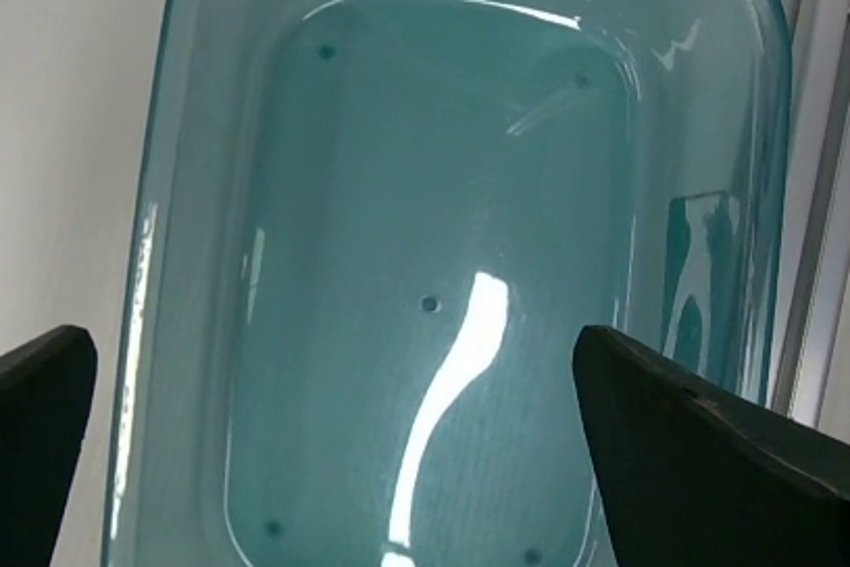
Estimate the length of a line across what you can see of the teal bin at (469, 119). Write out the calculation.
Actual size ≈ 25.3 cm
Edges: (131, 270), (770, 331)
Apparent size = √((770 - 131)² + (331 - 270)²) = 642 px
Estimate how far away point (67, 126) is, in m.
0.404
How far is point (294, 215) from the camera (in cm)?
40.3
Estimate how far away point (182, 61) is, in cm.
32.3
